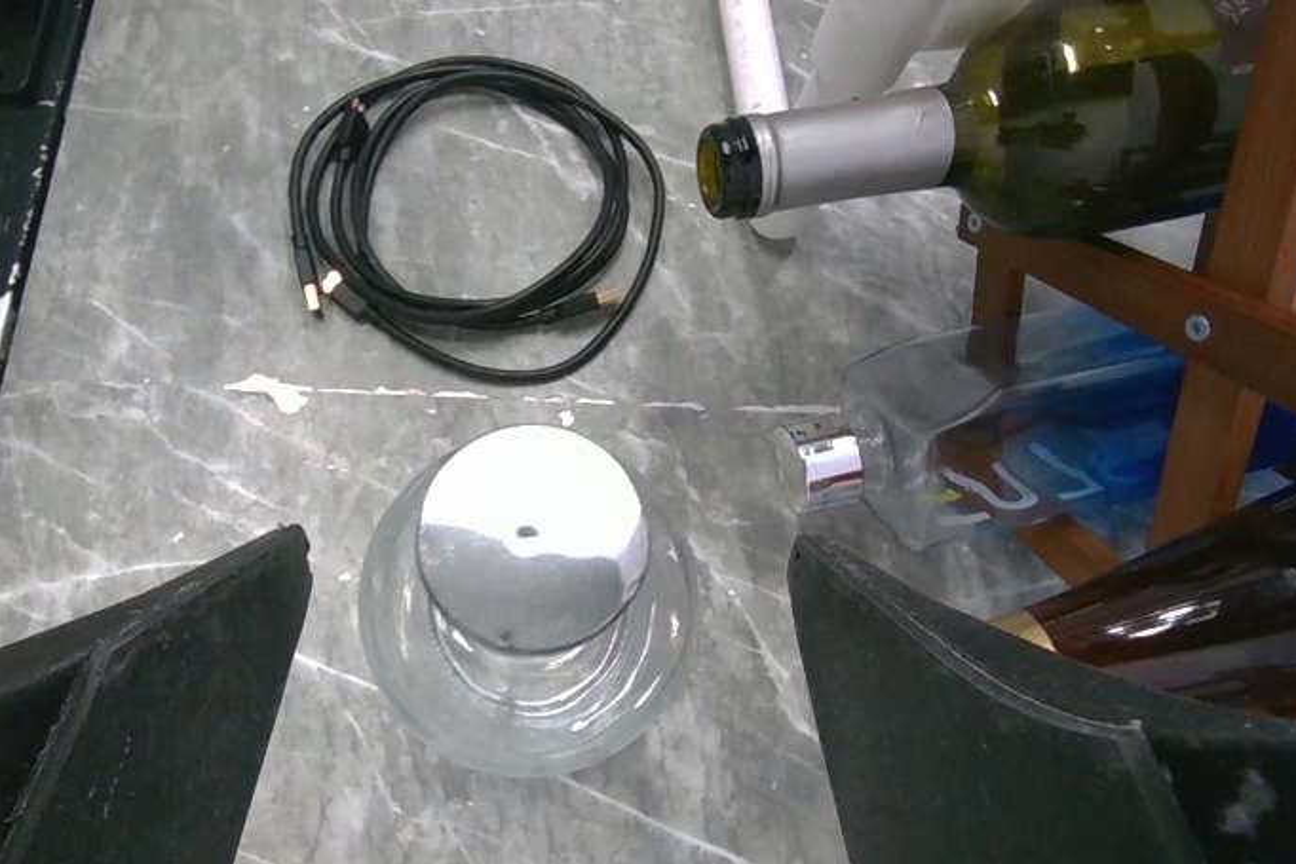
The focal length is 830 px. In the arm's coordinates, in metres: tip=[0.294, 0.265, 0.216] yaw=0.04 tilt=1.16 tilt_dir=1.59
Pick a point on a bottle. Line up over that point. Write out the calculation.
Bottle: at (1078, 124)
Going straight down, the gripper lands at: (543, 555)
Gap right in the image ≈ 0.148 m
Gap up in the image ≈ 0.131 m
Image right, in the arm's axes = (cos(yaw), sin(yaw)) = (cos(0.04), sin(0.04)) = (0.999, 0.040)
Image up, in the arm's axes = (-sin(yaw), cos(yaw)) = (-0.040, 0.999)
Move = gap right × image right + gap up × image up = 0.148 × (0.999, 0.040) + 0.131 × (-0.040, 0.999) = (0.143, 0.137) m
Target = tip + move = (0.294, 0.265) + (0.143, 0.137) = (0.437, 0.402) m
Distance to move = √(0.143² + 0.137²) = 0.198 m
Lined up to begin with (within 0.02 m)? 0.198 ≥ 0.02, so no
